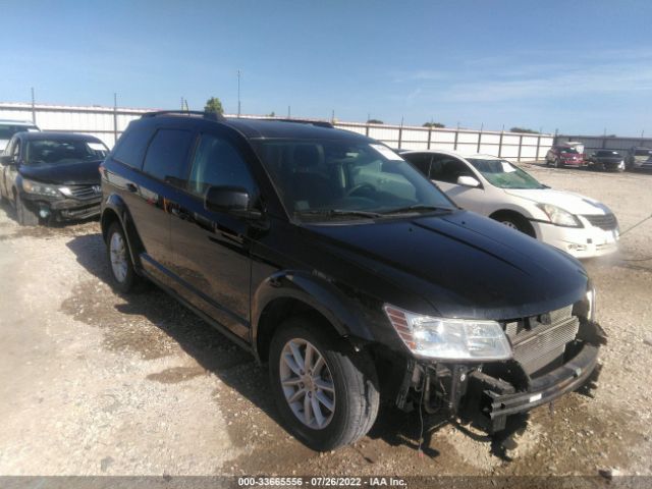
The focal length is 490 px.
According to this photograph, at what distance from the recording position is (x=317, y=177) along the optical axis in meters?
3.33

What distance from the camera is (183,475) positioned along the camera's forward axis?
2.61 m

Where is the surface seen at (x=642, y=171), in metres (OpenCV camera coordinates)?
(21.34, -4.91, 32.81)

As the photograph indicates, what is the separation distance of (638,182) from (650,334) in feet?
77.5

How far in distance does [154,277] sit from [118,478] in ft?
7.11

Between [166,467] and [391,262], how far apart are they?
167 cm

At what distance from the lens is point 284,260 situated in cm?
281

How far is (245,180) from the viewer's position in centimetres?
325

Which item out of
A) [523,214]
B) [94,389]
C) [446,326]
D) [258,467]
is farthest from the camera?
[523,214]

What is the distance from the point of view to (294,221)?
2.90 meters

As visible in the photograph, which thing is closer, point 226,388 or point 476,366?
point 476,366

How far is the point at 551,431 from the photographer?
3088 mm

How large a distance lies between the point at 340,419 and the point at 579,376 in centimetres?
134

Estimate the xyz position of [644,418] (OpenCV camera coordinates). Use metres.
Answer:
(2.14, 1.17, 3.27)

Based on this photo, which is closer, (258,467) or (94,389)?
(258,467)

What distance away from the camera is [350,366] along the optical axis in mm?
2471

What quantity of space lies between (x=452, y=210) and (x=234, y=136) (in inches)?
67.7

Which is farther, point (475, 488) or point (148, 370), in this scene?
point (148, 370)

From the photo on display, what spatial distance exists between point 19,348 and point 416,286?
3.41 metres

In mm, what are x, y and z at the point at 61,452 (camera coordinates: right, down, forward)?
(-1494, 1177, 2748)

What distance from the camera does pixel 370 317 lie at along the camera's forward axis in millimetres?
2355

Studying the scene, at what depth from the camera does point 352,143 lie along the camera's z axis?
392cm

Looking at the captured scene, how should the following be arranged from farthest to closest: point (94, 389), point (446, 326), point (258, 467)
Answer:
point (94, 389), point (258, 467), point (446, 326)
